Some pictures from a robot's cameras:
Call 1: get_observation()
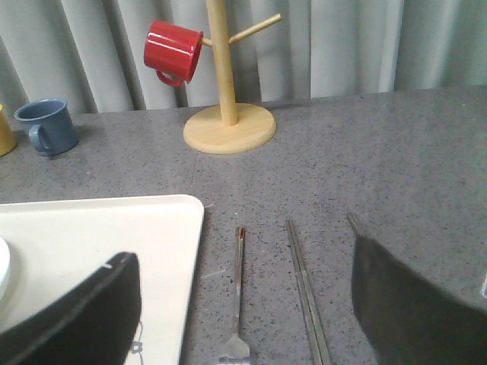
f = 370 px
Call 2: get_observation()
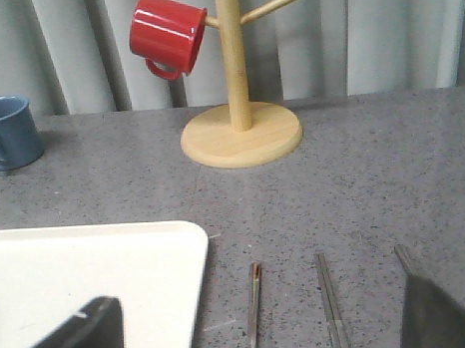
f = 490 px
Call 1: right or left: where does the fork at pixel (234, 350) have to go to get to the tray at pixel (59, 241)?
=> left
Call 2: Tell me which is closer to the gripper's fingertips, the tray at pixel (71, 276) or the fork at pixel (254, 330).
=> fork
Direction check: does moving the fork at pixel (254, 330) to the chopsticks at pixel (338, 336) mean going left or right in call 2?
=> right
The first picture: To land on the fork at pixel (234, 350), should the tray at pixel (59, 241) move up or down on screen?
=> down
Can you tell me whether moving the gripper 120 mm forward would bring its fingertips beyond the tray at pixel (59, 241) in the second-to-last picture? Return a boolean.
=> False
